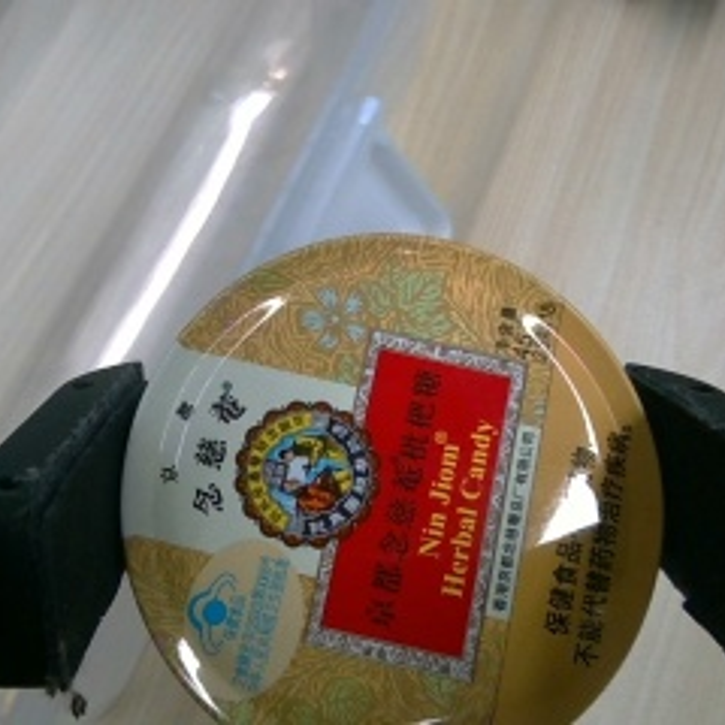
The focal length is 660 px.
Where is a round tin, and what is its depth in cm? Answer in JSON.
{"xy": [391, 487], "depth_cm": 7.9}
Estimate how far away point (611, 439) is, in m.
0.080
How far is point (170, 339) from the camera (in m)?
0.239
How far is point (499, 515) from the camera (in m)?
0.078
